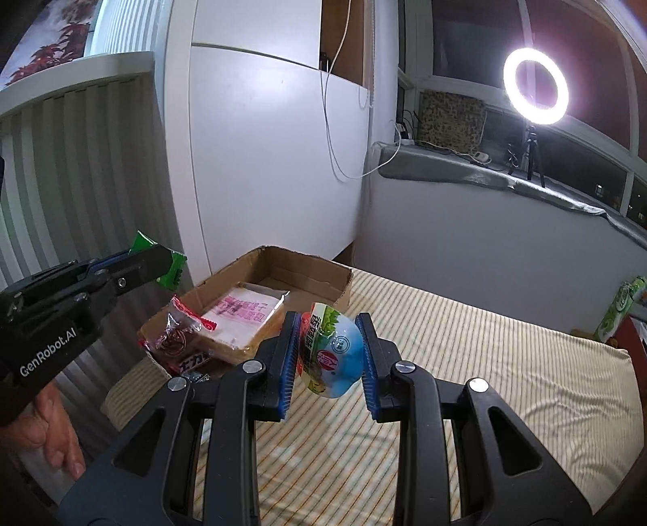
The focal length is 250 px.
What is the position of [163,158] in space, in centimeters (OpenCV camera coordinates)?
(-19.3, -11.6, 23.7)

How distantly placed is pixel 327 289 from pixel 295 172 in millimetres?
249

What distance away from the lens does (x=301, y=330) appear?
0.105 m

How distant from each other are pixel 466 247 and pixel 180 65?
84.0 cm

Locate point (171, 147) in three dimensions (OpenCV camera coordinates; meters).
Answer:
(-0.180, -0.127, 0.232)

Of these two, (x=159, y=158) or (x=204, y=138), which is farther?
(x=204, y=138)

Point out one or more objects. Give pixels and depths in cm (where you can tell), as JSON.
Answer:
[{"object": "striped bed", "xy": [485, 364], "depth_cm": 26.1}, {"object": "pink-labelled bread pack", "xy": [239, 320], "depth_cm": 25.7}, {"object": "rounded blue-and-white jelly cup", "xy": [334, 354], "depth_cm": 8.9}, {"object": "red-trimmed clear packet", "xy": [182, 336]}]

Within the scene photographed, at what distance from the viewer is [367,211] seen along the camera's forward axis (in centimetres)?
85.1

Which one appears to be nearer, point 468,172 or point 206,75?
point 206,75

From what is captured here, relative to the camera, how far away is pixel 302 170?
496mm

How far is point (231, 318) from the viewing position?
10.21 inches

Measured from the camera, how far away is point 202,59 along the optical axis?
0.708ft

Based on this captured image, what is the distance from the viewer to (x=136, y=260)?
0.105 metres

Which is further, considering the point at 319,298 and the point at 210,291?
the point at 319,298

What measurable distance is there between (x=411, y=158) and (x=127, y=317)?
2.734ft

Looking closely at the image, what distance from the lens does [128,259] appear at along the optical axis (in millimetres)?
101

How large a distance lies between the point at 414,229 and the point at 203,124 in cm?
70.1

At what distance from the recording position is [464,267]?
2.441 ft
